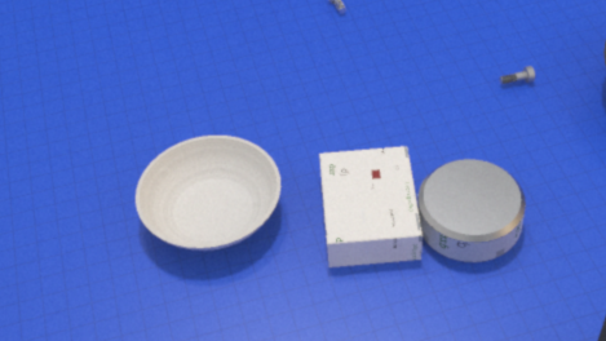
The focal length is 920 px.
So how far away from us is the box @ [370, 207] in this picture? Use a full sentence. Seen from the camera, the box @ [370, 207] lies at a depth of 731 mm.
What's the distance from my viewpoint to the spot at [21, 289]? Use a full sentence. In camera coordinates, the spot at [21, 289] has a depth of 743 mm.
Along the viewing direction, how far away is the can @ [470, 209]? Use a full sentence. The can @ [470, 209] is at a depth of 719 mm.
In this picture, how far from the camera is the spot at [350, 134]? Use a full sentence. Measured from the camera, the spot at [350, 134] is 827 mm away.
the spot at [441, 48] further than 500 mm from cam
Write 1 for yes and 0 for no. 1
